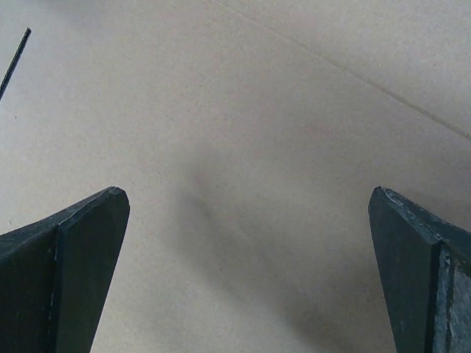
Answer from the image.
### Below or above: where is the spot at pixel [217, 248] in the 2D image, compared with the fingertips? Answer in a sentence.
The spot at pixel [217, 248] appears below the fingertips in the 2D image.

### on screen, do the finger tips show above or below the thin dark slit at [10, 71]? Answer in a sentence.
The finger tips appear below the thin dark slit at [10, 71] in the picture.

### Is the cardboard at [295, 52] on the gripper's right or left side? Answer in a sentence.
Compared with the jaws, the cardboard at [295, 52] is off to the right.

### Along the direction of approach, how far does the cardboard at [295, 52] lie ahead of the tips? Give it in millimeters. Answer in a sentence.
Depth-wise, along the approach, the cardboard at [295, 52] lies in front of the fingers by 56 mm.

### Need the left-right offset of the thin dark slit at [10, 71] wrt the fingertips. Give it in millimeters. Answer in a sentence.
The sideways correction needed to align the end effector with the thin dark slit at [10, 71] is 132 mm to the left.

